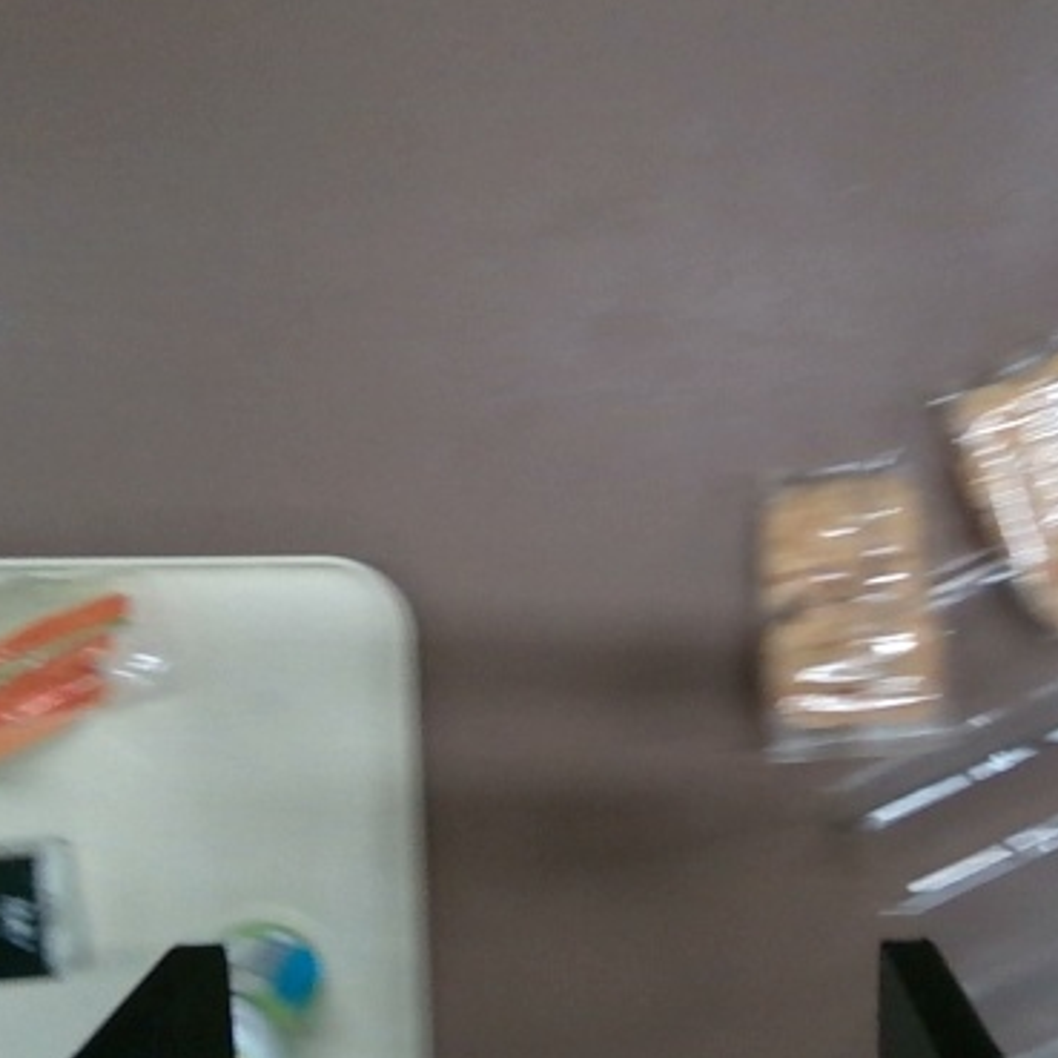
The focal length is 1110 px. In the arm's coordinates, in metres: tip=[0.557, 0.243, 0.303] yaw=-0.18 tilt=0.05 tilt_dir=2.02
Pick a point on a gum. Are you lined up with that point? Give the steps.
Gum: pixel (268, 1025)
Where the gripper would land: (637, 631)
Error right in the picture: about -0.159 m
Error up in the picture: about -0.162 m
Picture right, in the arm's axes = (cos(yaw), sin(yaw)) = (cos(-0.18), sin(-0.18)) = (0.984, -0.179)
Picture up, in the arm's axes = (-sin(yaw), cos(yaw)) = (0.179, 0.984)
Move = error right * picture right + error up * picture up = -0.159 * (0.984, -0.179) + (-0.162) * (0.179, 0.984) = (-0.185, -0.131) m
Target = tip + move = (0.557, 0.243) + (-0.185, -0.131) = (0.372, 0.112) m
Distance to move = sqrt((-0.185)^2 + (-0.131)^2) = 0.227 m
Lined up (within 0.02 m)? 0.227 >= 0.02, so no
